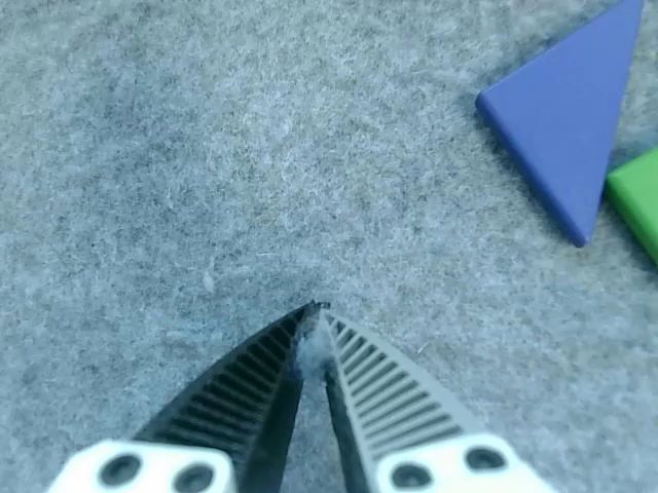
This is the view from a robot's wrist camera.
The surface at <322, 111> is 0.00 metres above the table.
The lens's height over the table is 0.13 metres.
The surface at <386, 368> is 0.03 metres above the table.
